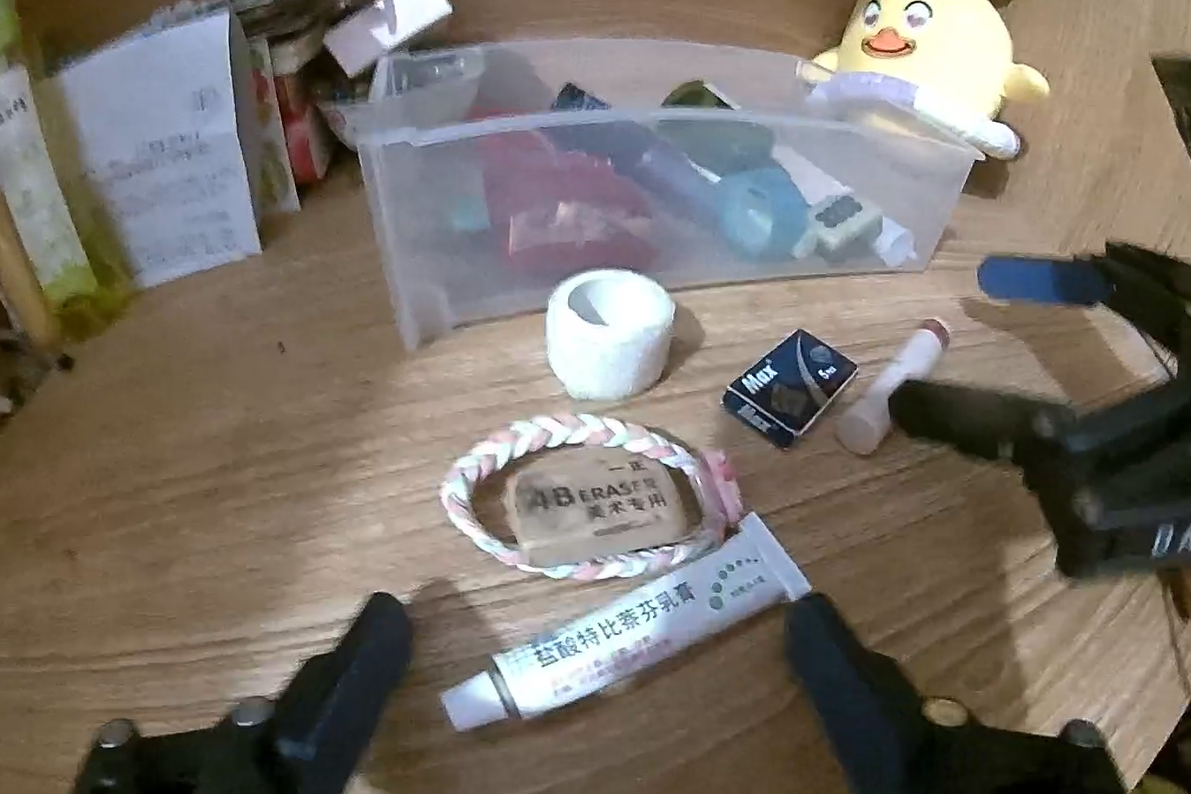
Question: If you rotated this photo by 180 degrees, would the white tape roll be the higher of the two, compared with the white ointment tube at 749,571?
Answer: no

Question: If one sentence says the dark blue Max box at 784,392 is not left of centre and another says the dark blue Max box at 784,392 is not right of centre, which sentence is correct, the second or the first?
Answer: the first

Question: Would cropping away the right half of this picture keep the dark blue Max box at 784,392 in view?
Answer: no

